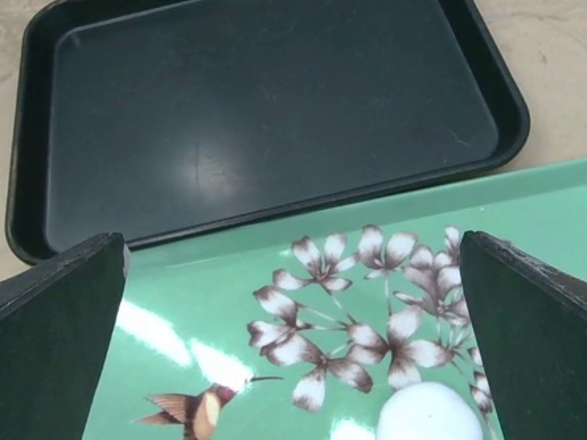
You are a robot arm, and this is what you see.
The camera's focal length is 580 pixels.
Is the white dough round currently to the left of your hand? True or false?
False.
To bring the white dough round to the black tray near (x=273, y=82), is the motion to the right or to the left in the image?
Left.
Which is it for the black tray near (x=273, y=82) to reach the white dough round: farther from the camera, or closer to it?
Closer.
